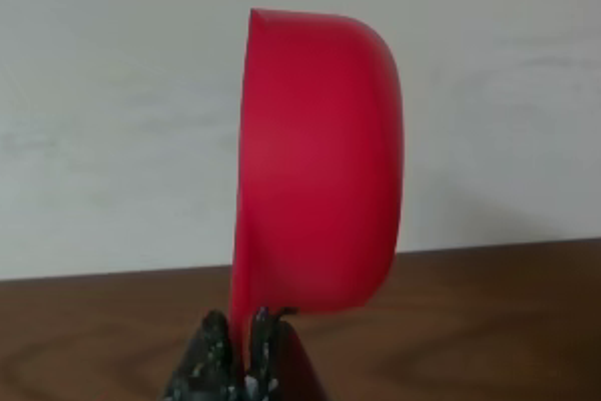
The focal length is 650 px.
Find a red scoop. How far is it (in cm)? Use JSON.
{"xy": [319, 191], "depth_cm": 9.3}
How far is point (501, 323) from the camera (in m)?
0.42
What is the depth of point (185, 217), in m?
0.54
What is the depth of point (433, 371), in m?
0.40
